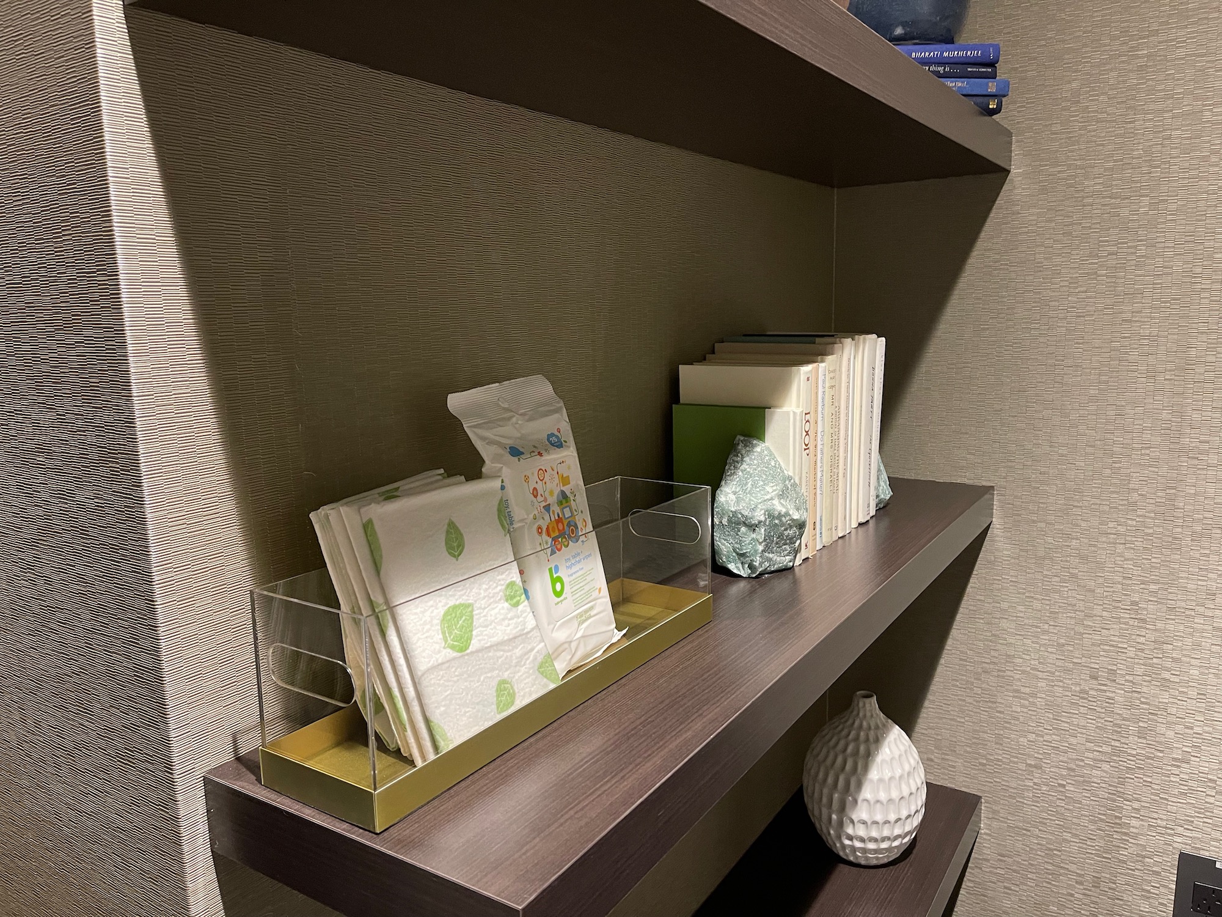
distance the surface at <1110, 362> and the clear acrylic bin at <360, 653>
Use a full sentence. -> The surface at <1110, 362> and the clear acrylic bin at <360, 653> are 1.019 metres apart.
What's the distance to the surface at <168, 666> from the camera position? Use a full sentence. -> Along the camera's viewing axis, the surface at <168, 666> is 0.758 metres out.
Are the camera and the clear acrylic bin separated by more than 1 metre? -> No
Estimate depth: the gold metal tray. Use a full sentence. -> In this image, the depth of the gold metal tray is roughly 0.732 metres.
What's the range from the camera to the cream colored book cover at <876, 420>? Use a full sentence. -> From the viewpoint of this photo, the cream colored book cover at <876, 420> is 1.319 metres away.
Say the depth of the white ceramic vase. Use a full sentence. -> The white ceramic vase lies at roughly 1.346 metres from the camera.
